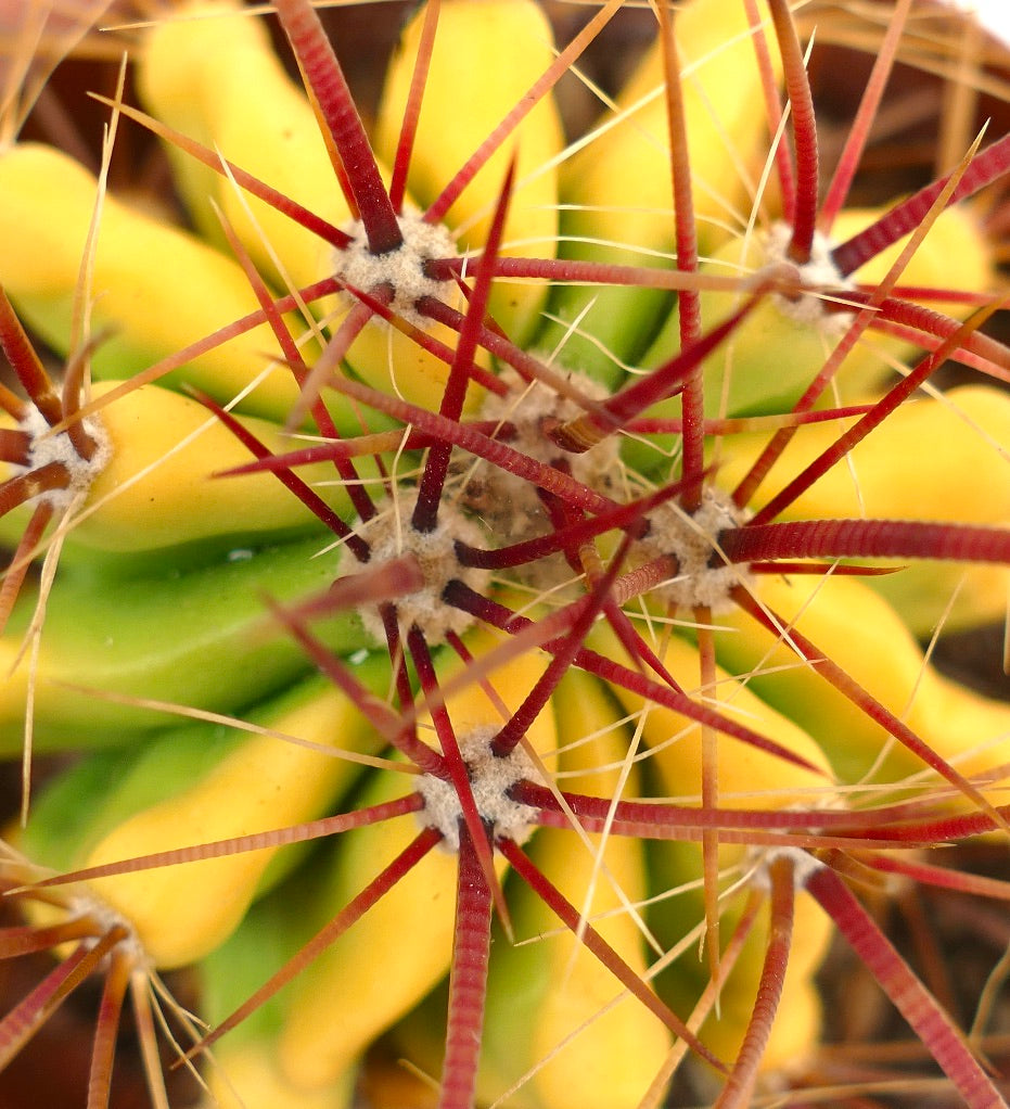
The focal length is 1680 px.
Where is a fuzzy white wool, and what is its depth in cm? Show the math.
Pixel: (432, 564)
Endpoints: (409, 494), (437, 644)
Size in pixels = sqrt((437 - 409)^2 + (644 - 494)^2) = 153 px
Physical size ≈ 1.2 cm
Depth = focal length * physical size / size in pixels = 1680 * 1.2 / 153 = 13.2 cm
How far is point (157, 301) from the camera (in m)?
0.138
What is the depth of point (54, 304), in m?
0.144
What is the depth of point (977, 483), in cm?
14.7
